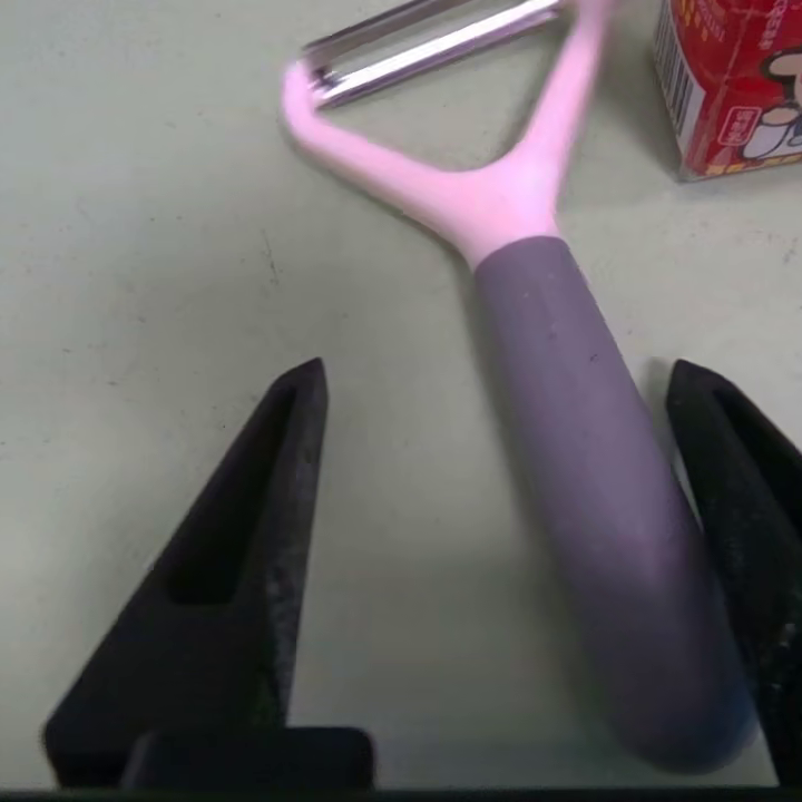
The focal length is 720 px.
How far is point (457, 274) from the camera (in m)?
0.137
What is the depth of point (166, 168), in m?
0.148
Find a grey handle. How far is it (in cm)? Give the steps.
Location: (619, 521)
Edge pixels: (545, 527), (676, 483)
Apparent size = sqrt((676 - 545)^2 + (527 - 483)^2) = 138 px
True size ≈ 2.1 cm
Depth = focal length * true size / apparent size = 720 * 2.1 / 138 = 11.0 cm
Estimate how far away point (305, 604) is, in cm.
12.7
